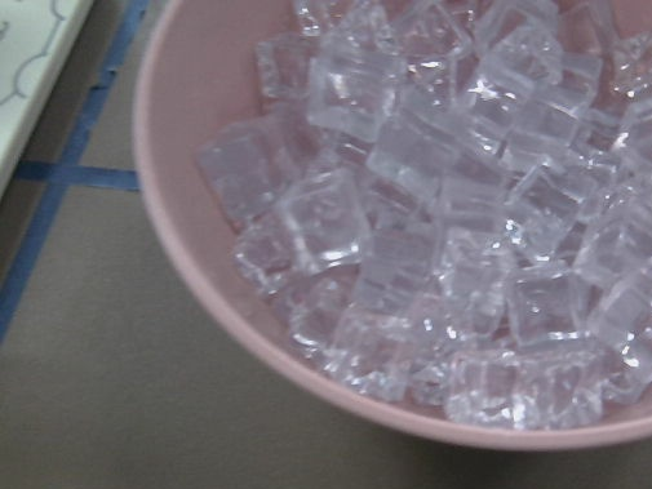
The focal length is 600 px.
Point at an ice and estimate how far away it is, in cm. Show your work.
Position in the image: (371, 347)
Opposite edges: (330, 345), (410, 362)
Size in the image = √((410 − 330)² + (362 − 345)²) = 82 px
Actual size ≈ 2.3 cm
Depth = focal length × actual size / size in the image = 600 × 2.3 / 82 = 16.8 cm
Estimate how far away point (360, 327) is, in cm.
17.2
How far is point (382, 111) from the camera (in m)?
0.20
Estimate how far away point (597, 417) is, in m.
0.16
